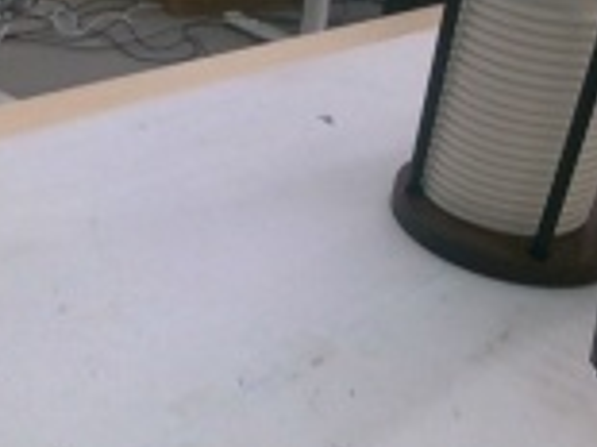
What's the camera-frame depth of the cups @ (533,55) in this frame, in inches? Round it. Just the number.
13
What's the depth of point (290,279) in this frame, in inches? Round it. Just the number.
13
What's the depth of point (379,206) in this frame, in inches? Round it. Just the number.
15
